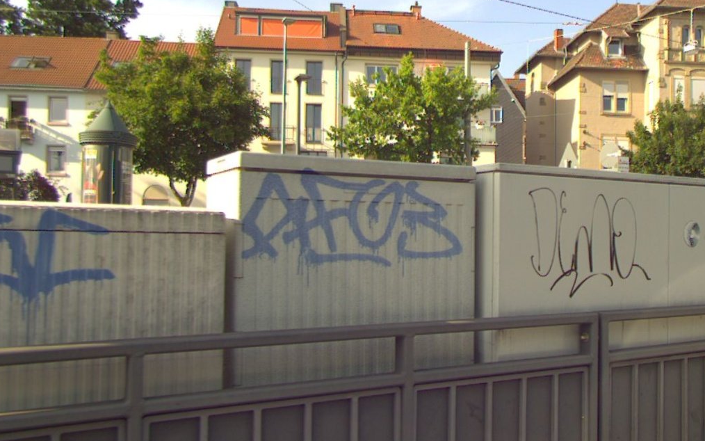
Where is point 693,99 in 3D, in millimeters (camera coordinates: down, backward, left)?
(-6089, -34554, -17892)

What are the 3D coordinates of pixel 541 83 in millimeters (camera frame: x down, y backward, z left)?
(-9733, -49468, -13986)

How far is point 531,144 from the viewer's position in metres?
50.7

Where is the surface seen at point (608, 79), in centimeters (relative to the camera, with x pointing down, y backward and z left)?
(-903, -4448, -1714)

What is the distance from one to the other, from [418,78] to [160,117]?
1173 cm

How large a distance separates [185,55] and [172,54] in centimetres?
68

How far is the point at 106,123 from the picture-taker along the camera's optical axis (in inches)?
866

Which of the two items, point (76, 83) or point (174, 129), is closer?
point (174, 129)

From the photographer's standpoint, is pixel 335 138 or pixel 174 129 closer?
pixel 174 129

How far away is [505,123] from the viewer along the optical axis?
6970 cm

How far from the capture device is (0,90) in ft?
142

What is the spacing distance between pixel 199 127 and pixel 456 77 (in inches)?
477

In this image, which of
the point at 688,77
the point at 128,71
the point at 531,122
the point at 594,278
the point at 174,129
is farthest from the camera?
the point at 531,122

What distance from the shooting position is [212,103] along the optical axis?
31209mm

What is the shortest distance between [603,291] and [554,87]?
162 feet

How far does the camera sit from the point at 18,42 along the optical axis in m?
46.5

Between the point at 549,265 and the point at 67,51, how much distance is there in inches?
1919

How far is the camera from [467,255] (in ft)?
6.95

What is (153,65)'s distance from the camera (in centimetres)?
3090

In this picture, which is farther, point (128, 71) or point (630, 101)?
point (630, 101)

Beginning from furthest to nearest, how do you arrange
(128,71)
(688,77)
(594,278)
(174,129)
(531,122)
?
(531,122)
(688,77)
(128,71)
(174,129)
(594,278)

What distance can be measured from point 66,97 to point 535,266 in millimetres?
45652

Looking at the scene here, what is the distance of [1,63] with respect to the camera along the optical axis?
4430cm
